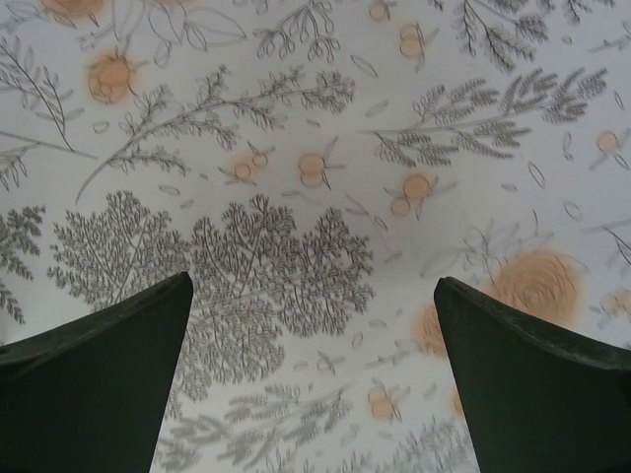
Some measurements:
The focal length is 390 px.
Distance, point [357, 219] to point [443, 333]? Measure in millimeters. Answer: The real-world distance between point [357, 219] and point [443, 333] is approximately 61 millimeters.
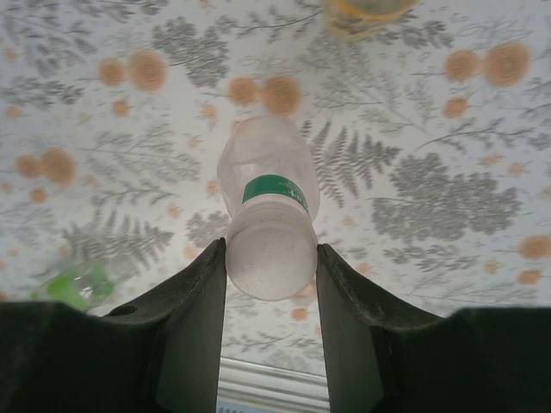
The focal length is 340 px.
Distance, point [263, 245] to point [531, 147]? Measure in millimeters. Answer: The real-world distance between point [263, 245] and point [531, 147] is approximately 342 millimeters.
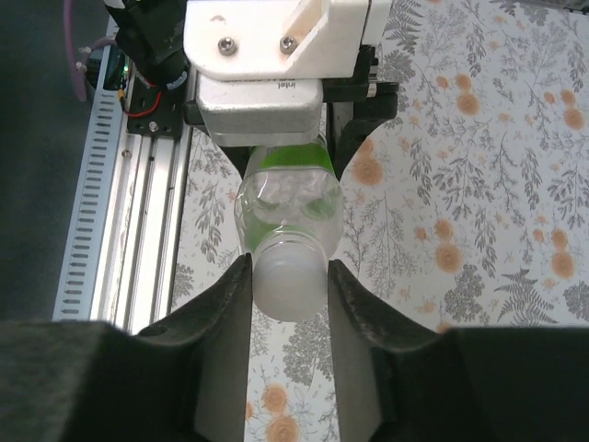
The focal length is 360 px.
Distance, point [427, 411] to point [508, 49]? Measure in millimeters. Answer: The real-world distance between point [427, 411] and point [508, 49] is approximately 763 millimeters.
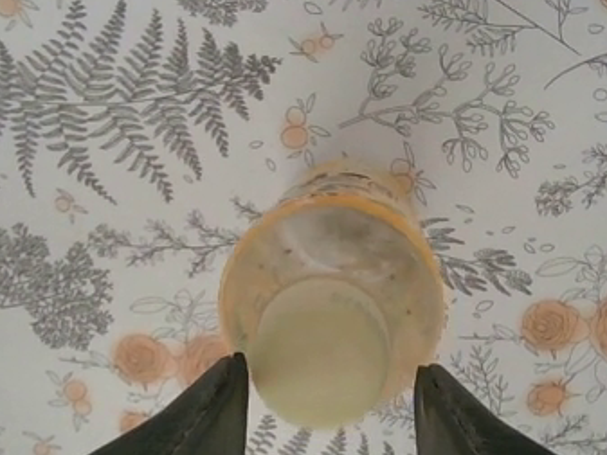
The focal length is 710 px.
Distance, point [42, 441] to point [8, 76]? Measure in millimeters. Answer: The real-world distance between point [42, 441] and point [8, 76] is approximately 197 millimeters.
